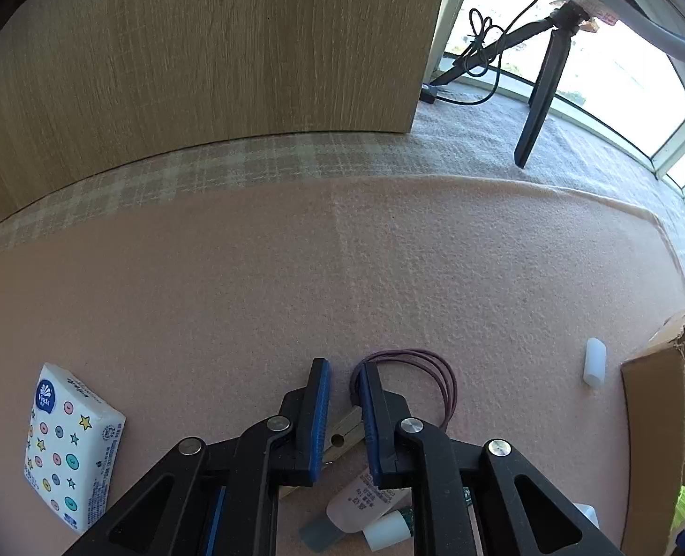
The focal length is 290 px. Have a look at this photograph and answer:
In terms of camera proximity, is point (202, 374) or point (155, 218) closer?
point (202, 374)

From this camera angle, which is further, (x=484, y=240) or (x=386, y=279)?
(x=484, y=240)

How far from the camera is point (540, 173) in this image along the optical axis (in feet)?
0.731

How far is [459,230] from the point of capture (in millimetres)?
169

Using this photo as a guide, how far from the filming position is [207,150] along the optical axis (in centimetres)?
17.6

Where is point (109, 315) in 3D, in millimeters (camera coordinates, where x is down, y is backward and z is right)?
(18, -120, -128)

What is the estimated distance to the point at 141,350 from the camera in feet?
0.381

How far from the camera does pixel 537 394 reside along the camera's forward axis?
13.0 centimetres

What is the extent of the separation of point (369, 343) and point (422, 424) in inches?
2.43

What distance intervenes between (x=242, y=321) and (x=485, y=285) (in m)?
0.135

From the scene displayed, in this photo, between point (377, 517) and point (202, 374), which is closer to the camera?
point (377, 517)

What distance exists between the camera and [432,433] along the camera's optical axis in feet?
0.224

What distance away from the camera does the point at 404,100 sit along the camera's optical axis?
0.181m

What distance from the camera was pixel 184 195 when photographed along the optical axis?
15.8 cm

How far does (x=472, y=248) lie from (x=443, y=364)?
7.5 centimetres

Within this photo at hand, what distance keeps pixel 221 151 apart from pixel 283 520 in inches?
8.72

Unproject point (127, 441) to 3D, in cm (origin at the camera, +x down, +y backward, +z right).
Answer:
(7.8, -9.5, -10.6)
